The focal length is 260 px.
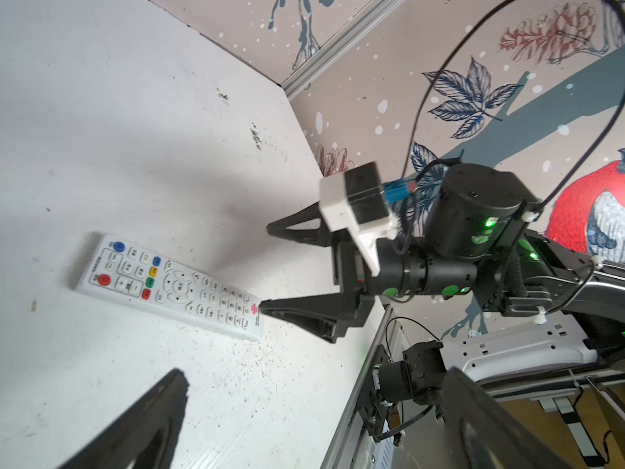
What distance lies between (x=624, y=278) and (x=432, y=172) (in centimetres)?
47.9

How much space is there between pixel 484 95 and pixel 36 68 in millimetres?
808

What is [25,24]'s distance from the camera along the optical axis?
0.255 meters

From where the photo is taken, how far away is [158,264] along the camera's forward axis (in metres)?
0.251

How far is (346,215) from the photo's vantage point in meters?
0.185

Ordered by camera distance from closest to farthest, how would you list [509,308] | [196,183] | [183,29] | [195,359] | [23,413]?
[23,413], [509,308], [195,359], [196,183], [183,29]

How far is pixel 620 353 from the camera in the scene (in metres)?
0.338

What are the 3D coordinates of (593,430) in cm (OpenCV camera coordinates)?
(68.2, 44.5, 64.6)

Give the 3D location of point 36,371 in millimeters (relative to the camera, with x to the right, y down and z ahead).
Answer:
(-180, 83, 175)

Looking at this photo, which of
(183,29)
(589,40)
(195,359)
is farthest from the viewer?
(589,40)

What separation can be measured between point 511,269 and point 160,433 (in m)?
0.280

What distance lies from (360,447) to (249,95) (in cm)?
67.5

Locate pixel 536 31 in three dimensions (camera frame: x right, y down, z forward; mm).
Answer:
(506, -427, 581)

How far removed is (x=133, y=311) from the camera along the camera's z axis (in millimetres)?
235

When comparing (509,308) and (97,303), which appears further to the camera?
(509,308)

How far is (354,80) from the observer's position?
2.554 ft

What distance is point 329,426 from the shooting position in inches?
15.11

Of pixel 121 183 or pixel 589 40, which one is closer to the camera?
pixel 121 183

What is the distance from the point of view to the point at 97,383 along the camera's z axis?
197 millimetres

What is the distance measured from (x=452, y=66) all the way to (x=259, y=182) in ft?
1.894

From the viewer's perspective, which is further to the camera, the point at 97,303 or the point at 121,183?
the point at 121,183

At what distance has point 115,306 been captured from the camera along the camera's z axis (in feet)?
0.739

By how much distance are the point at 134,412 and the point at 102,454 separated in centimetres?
1.1
